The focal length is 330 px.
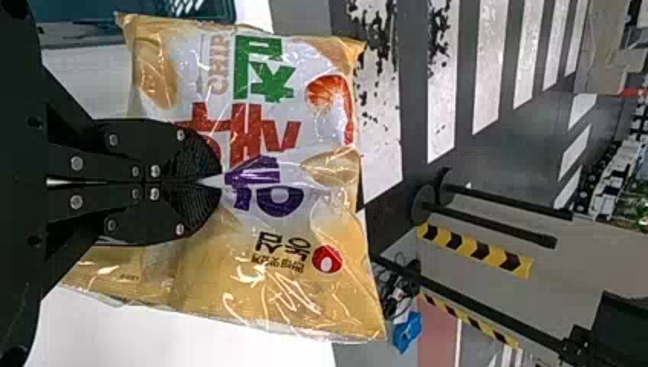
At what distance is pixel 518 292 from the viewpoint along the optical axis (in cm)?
211.7

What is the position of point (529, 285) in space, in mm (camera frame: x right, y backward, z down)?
(1288, -2061, 648)

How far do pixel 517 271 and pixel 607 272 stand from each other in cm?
46.8

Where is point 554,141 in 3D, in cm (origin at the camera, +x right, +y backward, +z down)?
(345.6, -494.4, -61.1)

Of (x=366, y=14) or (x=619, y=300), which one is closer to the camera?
(x=619, y=300)

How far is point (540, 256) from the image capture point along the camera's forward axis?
2.11m

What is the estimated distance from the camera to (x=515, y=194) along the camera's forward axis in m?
4.21

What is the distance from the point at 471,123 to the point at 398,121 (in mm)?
1086

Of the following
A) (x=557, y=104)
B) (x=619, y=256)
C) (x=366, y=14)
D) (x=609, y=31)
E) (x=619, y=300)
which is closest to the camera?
(x=619, y=300)

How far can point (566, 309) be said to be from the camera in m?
1.93

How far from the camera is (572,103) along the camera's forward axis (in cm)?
519.2

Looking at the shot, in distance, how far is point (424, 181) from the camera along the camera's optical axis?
247.8 centimetres

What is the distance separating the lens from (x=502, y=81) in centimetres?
306.5

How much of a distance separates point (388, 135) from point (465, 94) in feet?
3.31

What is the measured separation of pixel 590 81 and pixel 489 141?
3.20m

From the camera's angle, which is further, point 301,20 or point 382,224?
point 382,224

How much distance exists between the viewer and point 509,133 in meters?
3.54
